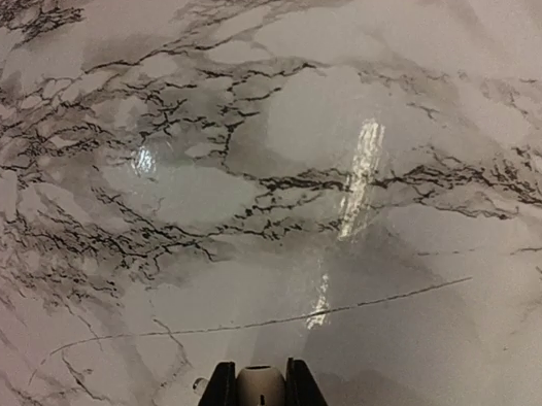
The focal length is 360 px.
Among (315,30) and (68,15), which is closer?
(315,30)

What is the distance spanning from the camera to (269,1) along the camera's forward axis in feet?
0.482

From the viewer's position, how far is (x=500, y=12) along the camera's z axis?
12.1cm

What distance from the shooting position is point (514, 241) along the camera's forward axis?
10.7 centimetres

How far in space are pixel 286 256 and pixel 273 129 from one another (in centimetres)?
4.8

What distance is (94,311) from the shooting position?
0.139 m

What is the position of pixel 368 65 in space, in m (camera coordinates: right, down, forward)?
(0.039, -0.054, 0.131)

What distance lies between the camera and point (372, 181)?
4.84 inches

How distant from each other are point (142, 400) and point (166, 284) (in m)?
0.053

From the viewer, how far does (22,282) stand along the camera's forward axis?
15.3 cm

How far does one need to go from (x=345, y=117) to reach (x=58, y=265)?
0.478ft

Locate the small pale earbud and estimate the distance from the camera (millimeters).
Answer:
(261, 394), 79 millimeters

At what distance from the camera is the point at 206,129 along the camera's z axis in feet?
0.464

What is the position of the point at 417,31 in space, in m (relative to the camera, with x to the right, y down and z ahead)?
(0.062, -0.071, 0.129)

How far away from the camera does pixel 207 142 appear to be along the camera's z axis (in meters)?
0.140

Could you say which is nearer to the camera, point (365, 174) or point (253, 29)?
point (365, 174)

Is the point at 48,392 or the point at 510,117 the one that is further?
the point at 48,392

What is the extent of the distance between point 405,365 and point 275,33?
141 mm
